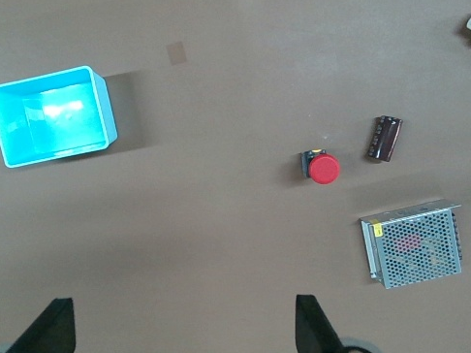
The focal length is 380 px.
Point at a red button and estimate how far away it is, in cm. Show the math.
Location: (325, 168)
Edges: (309, 168), (339, 168)
Apparent size = 339 - 309 = 30 px
Physical size: about 3.8 cm
Distance from the camera = focal length * physical size / apparent size = 380 * 3.8 / 30 = 48.1 cm
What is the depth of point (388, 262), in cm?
53.4
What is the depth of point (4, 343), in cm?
60.9
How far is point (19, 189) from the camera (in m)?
0.575
